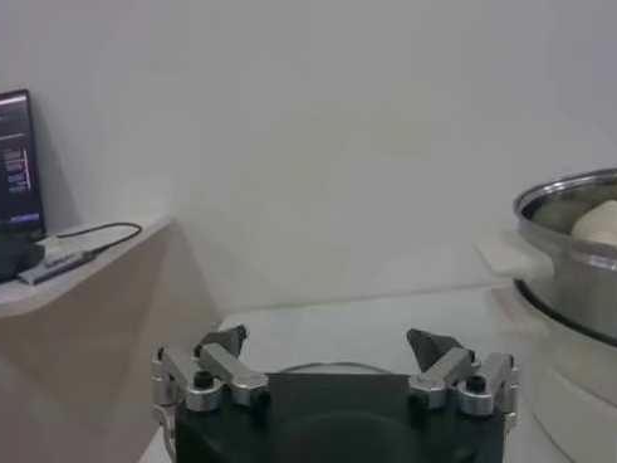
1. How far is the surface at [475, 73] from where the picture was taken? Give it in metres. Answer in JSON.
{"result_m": 0.648}
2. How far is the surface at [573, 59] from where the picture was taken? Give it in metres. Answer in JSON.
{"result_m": 0.625}
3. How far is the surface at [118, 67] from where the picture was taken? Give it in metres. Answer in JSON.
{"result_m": 0.721}
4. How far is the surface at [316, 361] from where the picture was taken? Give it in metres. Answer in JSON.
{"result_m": 0.588}
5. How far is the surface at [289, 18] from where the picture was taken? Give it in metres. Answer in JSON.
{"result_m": 0.665}
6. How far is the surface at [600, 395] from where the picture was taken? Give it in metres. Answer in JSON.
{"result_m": 0.315}
